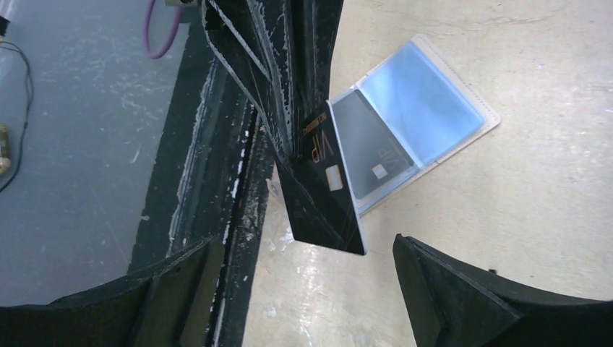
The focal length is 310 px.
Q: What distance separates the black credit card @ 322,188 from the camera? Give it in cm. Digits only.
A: 12.2
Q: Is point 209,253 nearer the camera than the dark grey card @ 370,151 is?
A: yes
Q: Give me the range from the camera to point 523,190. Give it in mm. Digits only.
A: 229
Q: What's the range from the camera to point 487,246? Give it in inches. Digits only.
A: 9.0
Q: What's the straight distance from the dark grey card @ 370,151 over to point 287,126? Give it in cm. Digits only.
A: 14.6
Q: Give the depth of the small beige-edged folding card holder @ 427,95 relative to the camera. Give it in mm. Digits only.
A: 255
